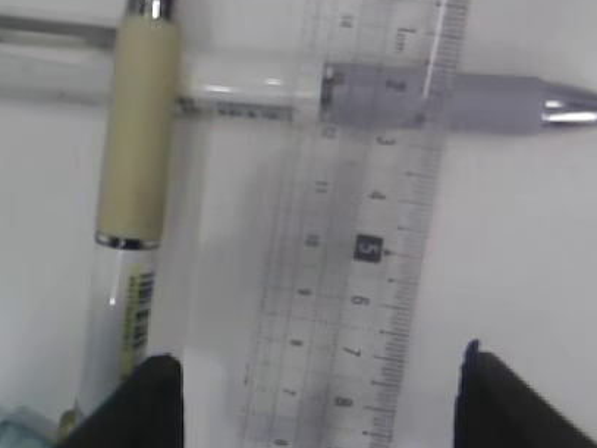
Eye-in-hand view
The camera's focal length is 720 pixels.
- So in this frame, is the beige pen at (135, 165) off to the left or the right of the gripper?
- Left.
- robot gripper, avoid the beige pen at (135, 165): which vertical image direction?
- Down.
